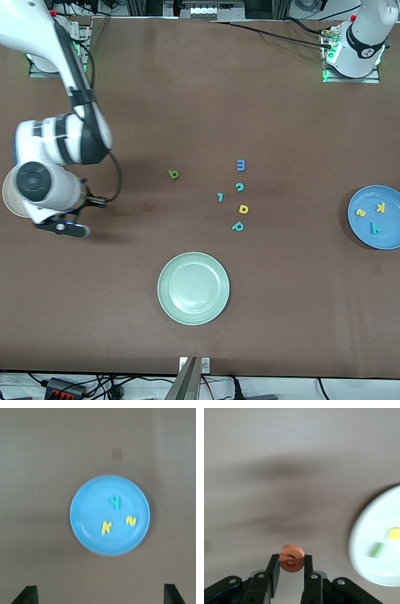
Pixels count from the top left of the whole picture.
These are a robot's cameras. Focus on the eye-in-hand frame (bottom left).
(1) Is the breadth of the blue plate near (87, 533) smaller than 0.47 metres?
A: No
B: Yes
Solution: B
(2) Guess how far the blue plate near (87, 533) is from the lens.
A: 1.19 metres
B: 0.55 metres
C: 5.54 metres
D: 2.56 metres
Solution: B
